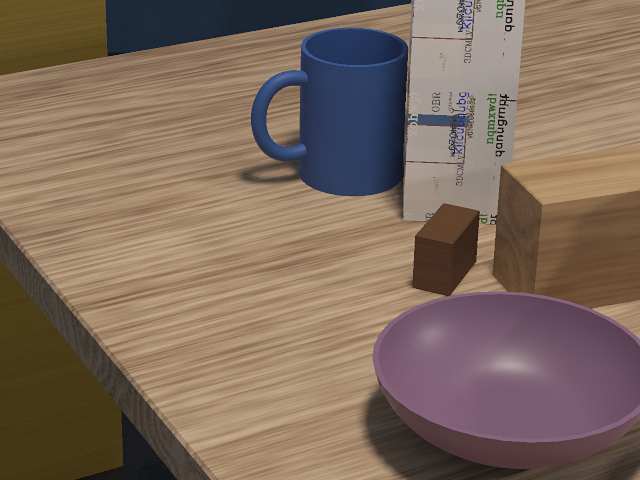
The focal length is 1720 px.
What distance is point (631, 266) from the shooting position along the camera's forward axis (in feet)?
3.275

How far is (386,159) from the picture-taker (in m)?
1.123

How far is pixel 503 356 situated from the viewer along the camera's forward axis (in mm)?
932

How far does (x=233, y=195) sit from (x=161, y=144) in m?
0.094

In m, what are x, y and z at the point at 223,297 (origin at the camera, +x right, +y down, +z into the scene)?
(-0.056, 0.034, 1.005)

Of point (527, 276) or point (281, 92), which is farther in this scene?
point (281, 92)

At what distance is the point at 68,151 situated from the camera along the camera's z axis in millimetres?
1179

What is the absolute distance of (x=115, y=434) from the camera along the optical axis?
86.68 inches

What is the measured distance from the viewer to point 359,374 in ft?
3.065

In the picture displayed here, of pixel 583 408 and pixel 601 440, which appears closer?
pixel 601 440

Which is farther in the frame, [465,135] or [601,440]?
[465,135]

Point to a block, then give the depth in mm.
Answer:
(445, 249), 998 mm

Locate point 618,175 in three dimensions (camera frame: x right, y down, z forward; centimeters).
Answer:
(17.2, -3.7, 99.0)

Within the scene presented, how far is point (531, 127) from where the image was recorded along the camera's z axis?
1231 mm

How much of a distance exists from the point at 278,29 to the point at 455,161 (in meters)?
0.360

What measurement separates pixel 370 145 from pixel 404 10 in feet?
1.162

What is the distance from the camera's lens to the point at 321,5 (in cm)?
348.2

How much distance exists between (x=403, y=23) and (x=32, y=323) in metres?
0.825
